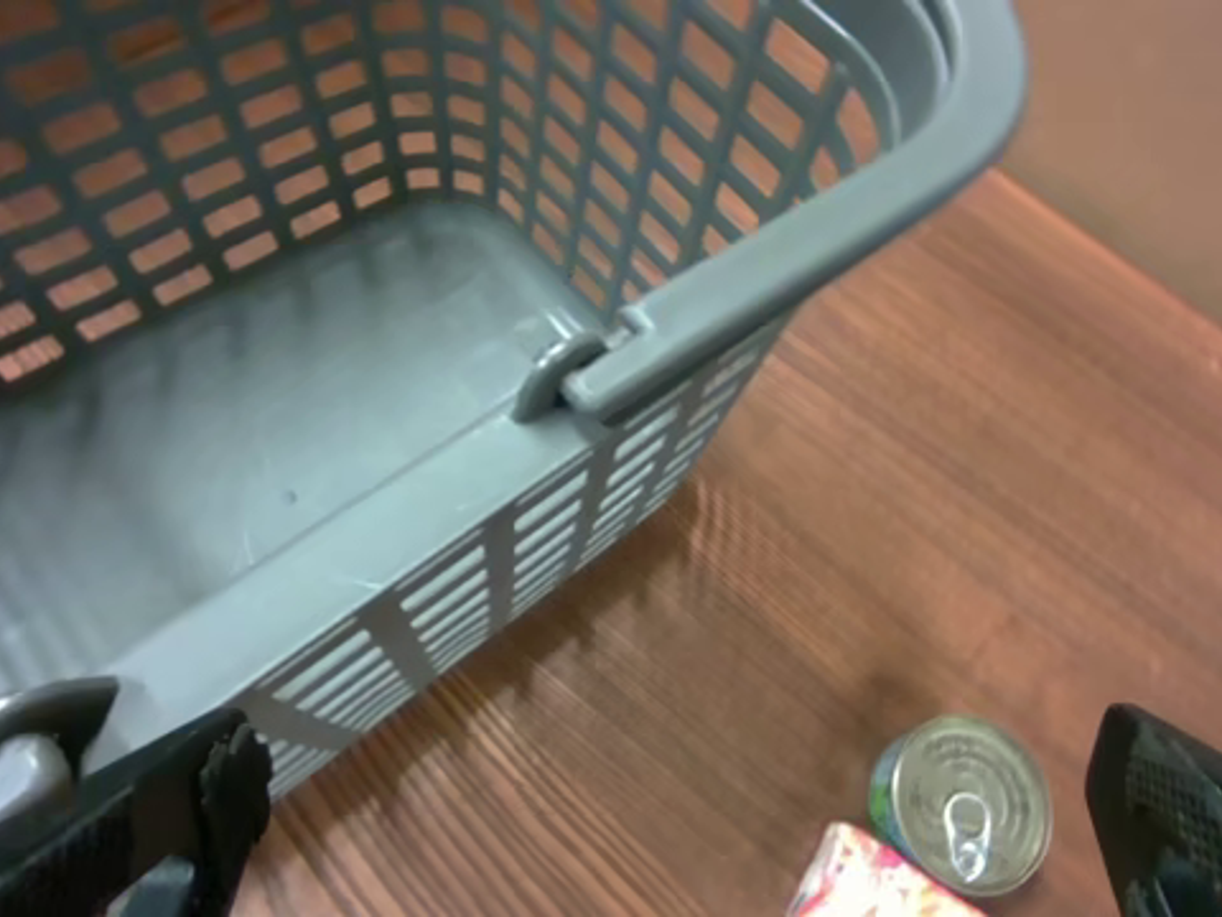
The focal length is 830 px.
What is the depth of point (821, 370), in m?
0.498
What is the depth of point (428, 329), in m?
0.437
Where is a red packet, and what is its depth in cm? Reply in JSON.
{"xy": [871, 880], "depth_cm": 34.3}
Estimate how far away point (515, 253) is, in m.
0.460
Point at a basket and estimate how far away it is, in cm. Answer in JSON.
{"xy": [339, 271], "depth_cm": 44.1}
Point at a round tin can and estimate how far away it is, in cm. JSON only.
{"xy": [958, 780], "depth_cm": 37.2}
